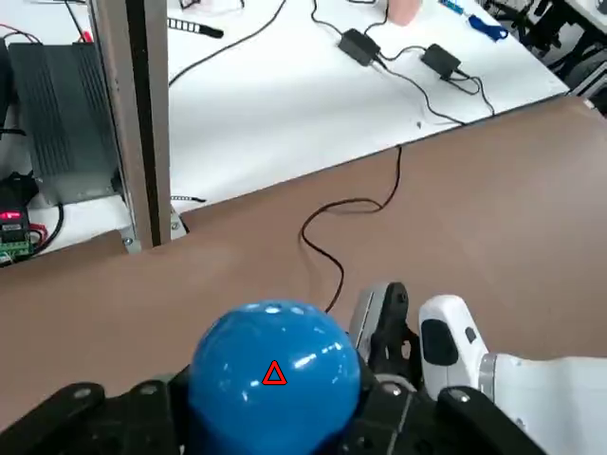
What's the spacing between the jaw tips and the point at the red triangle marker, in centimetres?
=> 5.6 cm
